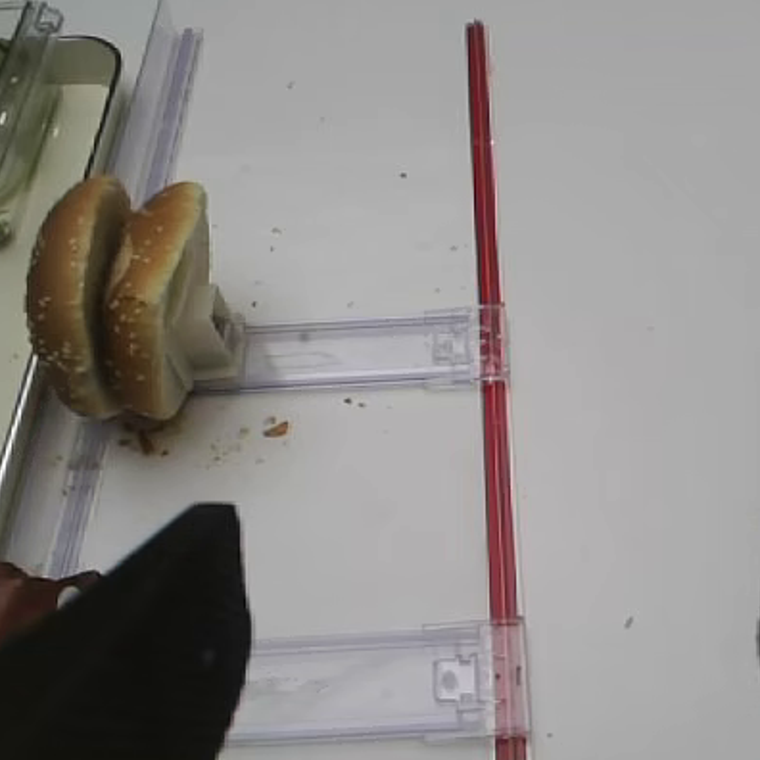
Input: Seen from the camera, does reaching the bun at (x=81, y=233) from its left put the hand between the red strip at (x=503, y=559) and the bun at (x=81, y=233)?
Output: no
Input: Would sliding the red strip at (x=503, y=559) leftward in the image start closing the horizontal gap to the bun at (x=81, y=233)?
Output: yes
